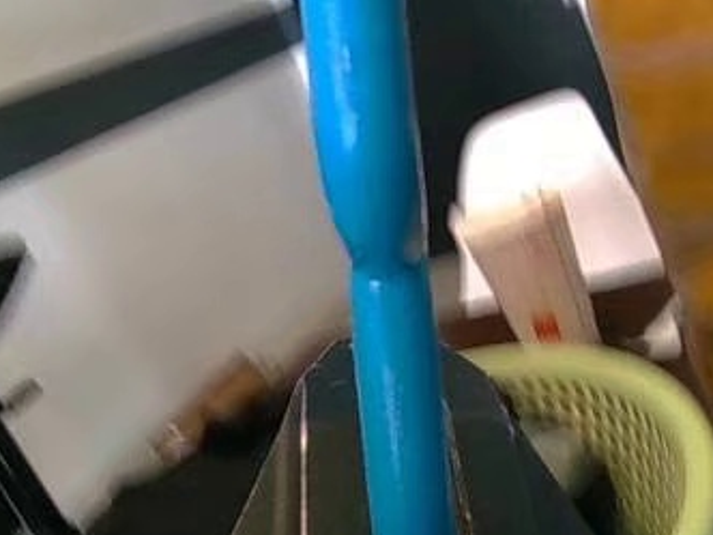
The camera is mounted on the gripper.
Along the camera's viewing axis, point (507, 480) is 3.1 inches out.
Point (428, 319) appears at a camera distance of 2.5 inches.
Seen from the camera, point (329, 486) lies at a depth of 3.0 inches.
The estimated depth of point (340, 26) from the camera is 2.4 inches.
